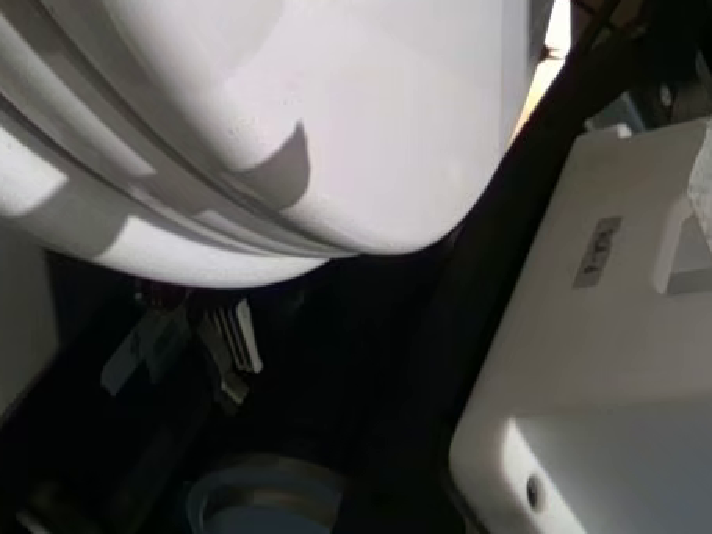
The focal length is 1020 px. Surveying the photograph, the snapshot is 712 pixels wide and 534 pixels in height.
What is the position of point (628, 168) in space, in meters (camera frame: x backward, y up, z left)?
(-0.425, 0.040, -0.108)

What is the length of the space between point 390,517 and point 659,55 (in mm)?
301

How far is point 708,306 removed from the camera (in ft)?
1.114

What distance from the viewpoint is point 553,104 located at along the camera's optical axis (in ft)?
1.625

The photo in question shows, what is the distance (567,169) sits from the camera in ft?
1.467

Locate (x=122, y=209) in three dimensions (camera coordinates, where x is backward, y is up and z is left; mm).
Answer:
(-183, 11, 43)

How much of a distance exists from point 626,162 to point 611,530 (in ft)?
0.503

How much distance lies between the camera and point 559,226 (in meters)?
0.414

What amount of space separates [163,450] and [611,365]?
0.821 feet

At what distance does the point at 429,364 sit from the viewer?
1.255ft

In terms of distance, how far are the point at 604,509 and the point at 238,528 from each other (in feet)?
0.562

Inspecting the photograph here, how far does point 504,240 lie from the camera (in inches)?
16.56

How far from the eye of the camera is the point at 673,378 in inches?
12.64

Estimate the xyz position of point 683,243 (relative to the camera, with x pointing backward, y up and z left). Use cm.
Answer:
(-36.9, 0.9, -11.2)

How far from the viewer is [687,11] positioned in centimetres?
56.7

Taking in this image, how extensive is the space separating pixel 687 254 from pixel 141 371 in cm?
26.0

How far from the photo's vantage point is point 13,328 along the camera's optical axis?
0.409 metres
